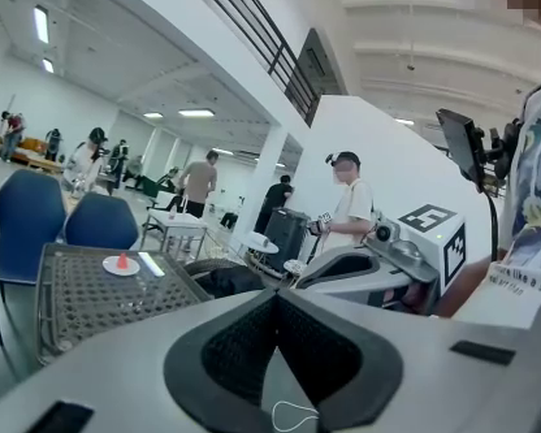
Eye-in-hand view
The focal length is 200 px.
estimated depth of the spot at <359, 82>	502.1 cm
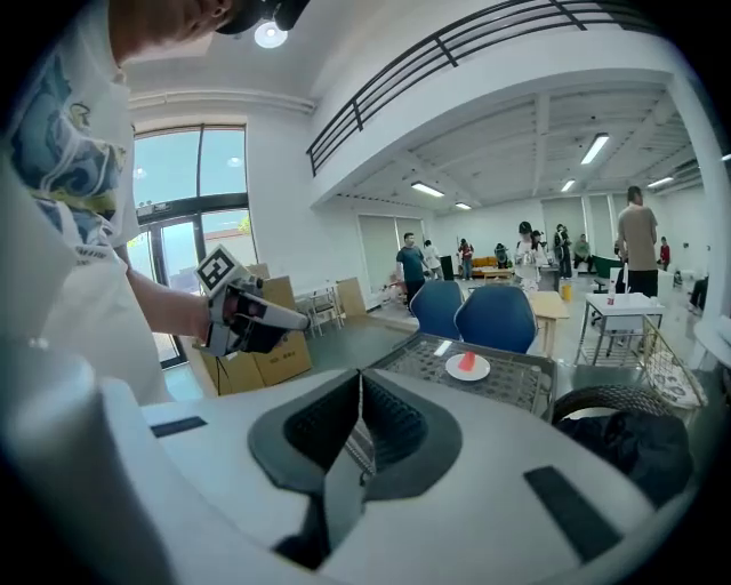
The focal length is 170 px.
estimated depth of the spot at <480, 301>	85.4 cm
